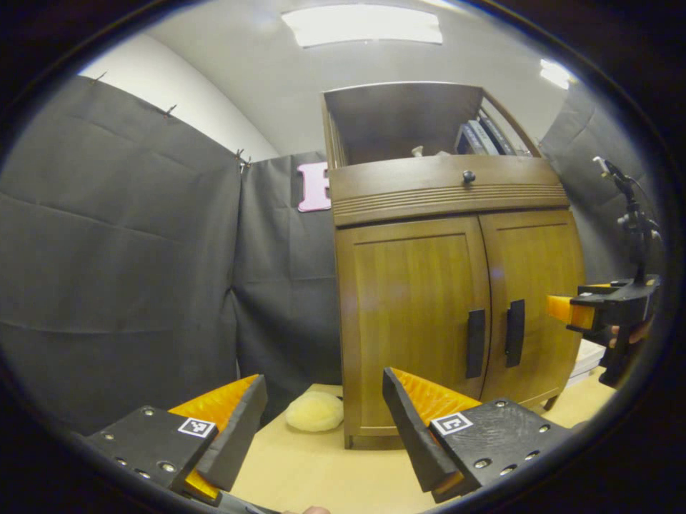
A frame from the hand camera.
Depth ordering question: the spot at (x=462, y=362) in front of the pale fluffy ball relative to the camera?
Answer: Yes.
